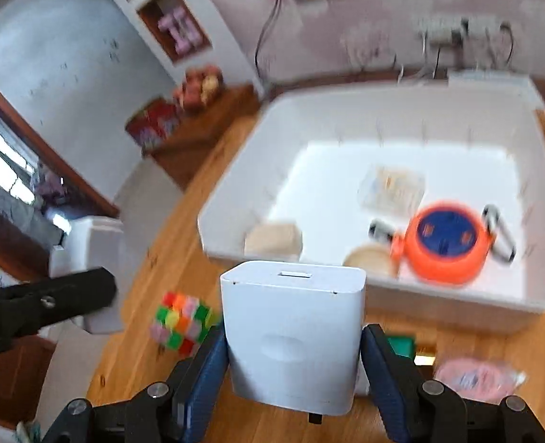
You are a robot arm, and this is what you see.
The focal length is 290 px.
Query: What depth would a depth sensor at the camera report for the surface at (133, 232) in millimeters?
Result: 1872
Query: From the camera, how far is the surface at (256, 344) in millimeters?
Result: 98
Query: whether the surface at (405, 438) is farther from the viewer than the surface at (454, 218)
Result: no
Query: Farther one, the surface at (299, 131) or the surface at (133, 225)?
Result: surface at (133, 225)
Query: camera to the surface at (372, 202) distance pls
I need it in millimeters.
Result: 317
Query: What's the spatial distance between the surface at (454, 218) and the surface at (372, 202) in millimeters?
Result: 99
